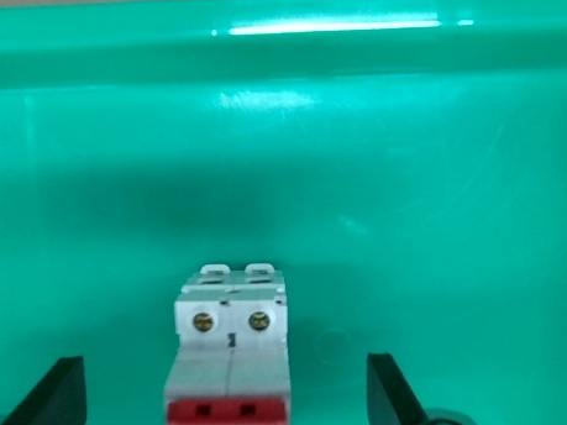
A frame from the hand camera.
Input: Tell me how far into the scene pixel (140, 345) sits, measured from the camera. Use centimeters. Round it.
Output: 20
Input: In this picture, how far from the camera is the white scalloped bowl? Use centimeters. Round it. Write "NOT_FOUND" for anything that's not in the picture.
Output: NOT_FOUND
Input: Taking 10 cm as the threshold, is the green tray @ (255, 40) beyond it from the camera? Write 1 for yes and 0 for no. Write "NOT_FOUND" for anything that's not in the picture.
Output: 1
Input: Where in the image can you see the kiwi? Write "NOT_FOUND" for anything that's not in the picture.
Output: NOT_FOUND
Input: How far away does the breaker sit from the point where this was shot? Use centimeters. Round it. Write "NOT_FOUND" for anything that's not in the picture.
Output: 14
